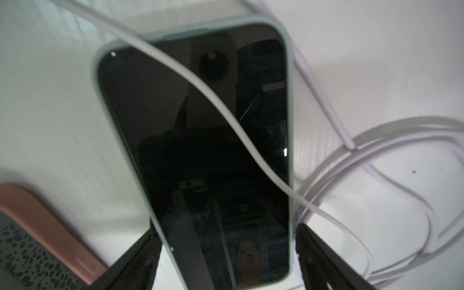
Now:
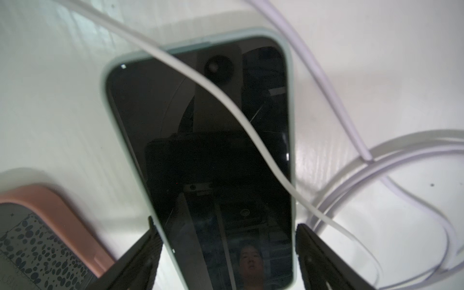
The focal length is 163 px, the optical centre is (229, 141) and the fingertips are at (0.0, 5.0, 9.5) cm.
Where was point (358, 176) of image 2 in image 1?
[342, 165]
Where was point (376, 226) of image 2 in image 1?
[362, 213]
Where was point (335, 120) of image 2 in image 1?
[319, 110]
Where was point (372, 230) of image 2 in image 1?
[358, 218]
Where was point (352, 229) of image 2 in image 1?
[340, 217]
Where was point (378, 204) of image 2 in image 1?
[362, 191]
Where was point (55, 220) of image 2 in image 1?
[31, 223]
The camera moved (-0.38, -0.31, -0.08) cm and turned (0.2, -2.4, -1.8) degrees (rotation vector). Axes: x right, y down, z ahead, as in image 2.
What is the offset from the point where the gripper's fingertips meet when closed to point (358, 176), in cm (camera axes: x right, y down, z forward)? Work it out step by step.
Match in image 1: (342, 165)
Lens distortion: small
With the camera's turn undone = (342, 165) rotated by (-0.2, 2.4, 1.8) degrees = (352, 170)
Disparity in x = 352 - 358 = -6 px, too small to triangulate
Depth by eye ≈ 8.7 cm
Right of the camera = (x - centre x) * depth / focal length = (358 - 229) * 8.7 / 163 = 6.9 cm
Down from the camera = (y - centre y) * depth / focal length = (176 - 141) * 8.7 / 163 = 1.9 cm
From the fingertips = (right, down, depth) - fingertips = (6.9, 1.9, 8.7) - (0.0, 5.0, 9.5) = (6.9, -3.1, -0.8) cm
If I closed now, would that point be between the fingertips? no
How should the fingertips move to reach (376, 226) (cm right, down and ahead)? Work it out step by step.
Match in image 1: (362, 213)
Lens distortion: small
With the camera's turn undone = (362, 213) rotated by (-0.2, 2.4, 1.8) degrees = (372, 221)
Disparity in y = 221 - 226 = -5 px, too small to triangulate
Depth by eye ≈ 10.4 cm
Right of the camera ≈ 9.4 cm
Down from the camera ≈ 5.1 cm
From the fingertips = (right, down, depth) - fingertips = (9.4, 5.1, 10.4) - (0.0, 5.0, 9.5) = (9.4, 0.1, 0.9) cm
If I closed now, would that point be between the fingertips? no
